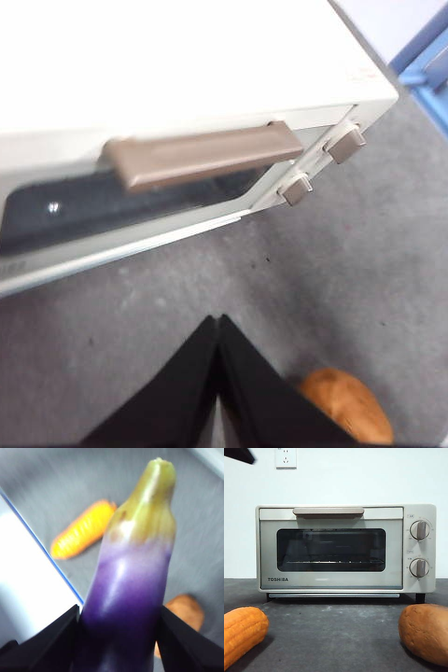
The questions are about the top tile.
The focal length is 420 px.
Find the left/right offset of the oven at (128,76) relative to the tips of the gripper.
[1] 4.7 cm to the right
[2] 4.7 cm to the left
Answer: [2] 4.7 cm to the left
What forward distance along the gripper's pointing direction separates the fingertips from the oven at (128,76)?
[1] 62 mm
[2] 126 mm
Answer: [2] 126 mm
